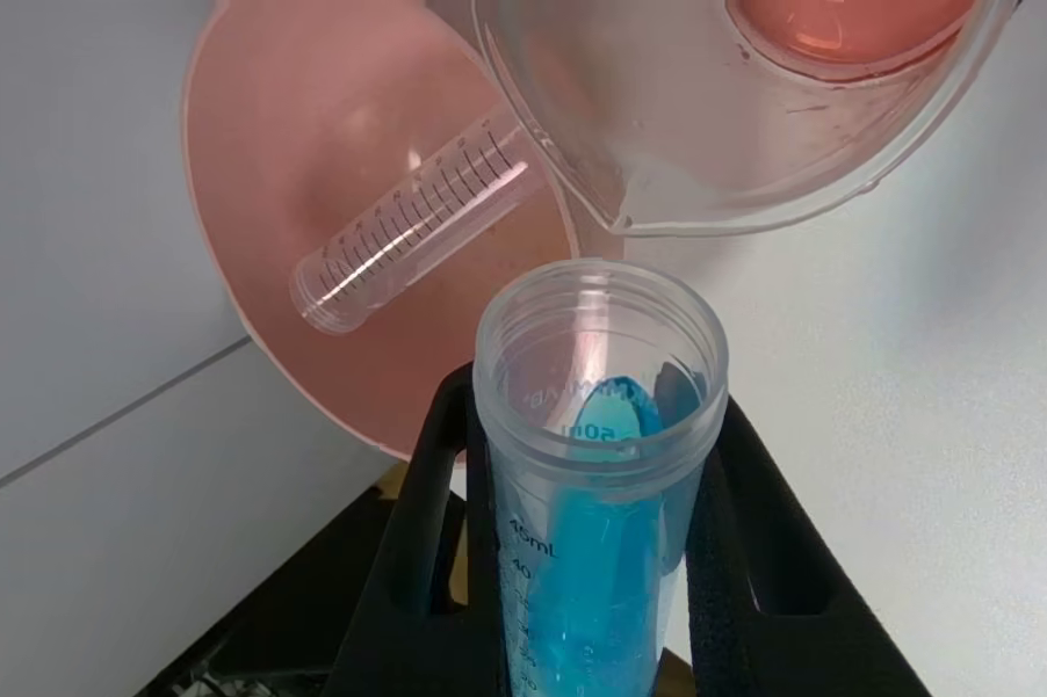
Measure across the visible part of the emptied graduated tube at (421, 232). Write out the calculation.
Real size ≈ 2.7 cm
Edge pixels: (390, 191), (442, 260)
Size in the image = √((442 - 390)² + (260 - 191)²) = 86 px
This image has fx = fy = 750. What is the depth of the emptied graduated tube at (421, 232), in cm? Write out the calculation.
Depth = focal length · real size / size in the image = 750 · 2.7 / 86 = 23.5 cm
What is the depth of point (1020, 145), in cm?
18.4
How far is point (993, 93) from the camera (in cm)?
18.2
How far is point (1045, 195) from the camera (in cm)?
18.7
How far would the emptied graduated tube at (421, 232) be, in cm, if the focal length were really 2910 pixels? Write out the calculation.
Depth = focal length · real size / size in the image = 2910 · 2.7 / 86 = 91.4 cm
